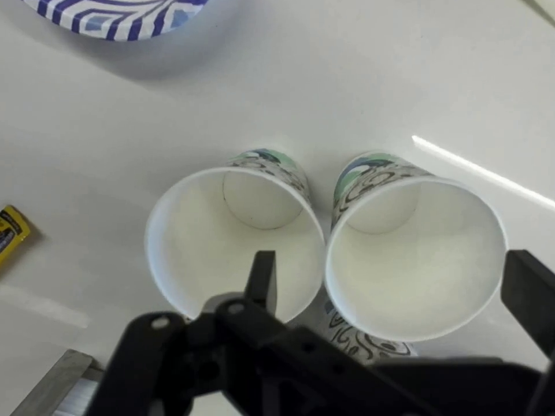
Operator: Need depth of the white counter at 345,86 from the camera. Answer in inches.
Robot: Approx. 11.0 in
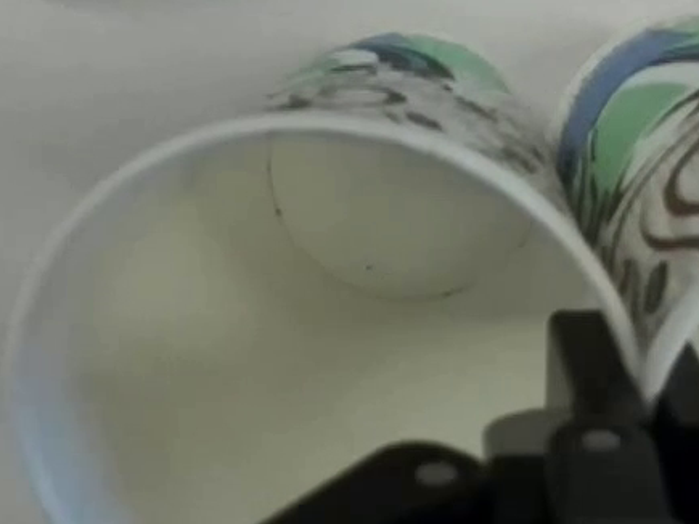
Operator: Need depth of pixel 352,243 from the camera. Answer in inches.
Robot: Approx. 10.7 in
